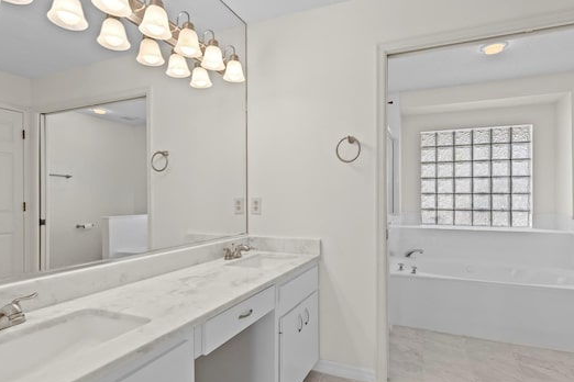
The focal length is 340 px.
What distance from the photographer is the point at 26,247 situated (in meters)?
1.21

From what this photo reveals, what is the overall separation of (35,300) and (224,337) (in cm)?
64

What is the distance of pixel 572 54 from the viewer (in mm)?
2985

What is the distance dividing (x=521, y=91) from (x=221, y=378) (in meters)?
3.83

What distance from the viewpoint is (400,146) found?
4294 mm

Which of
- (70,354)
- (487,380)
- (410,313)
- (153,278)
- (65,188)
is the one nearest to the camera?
(70,354)

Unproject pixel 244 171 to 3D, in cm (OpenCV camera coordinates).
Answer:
(-29, -13, 239)

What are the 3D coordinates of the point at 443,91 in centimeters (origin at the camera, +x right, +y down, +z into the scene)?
(173, -109, 380)

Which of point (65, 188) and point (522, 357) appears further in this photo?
point (522, 357)

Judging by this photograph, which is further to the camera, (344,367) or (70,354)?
(344,367)

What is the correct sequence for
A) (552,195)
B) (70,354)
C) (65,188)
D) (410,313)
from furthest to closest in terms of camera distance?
(552,195)
(410,313)
(65,188)
(70,354)

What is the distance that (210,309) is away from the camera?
45.1 inches

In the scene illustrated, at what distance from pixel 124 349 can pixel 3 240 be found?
2.16 feet

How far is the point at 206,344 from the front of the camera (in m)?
1.13

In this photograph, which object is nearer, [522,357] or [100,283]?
[100,283]

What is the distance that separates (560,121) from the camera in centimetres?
368

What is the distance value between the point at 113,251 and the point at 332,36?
1742 mm

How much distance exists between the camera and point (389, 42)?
2.03m

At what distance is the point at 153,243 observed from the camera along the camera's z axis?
1.68 m

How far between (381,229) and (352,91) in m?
0.86

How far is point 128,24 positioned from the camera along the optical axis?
1.62 meters

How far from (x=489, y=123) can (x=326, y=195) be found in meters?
2.96

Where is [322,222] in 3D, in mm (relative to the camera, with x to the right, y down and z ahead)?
(228, 203, 2166)
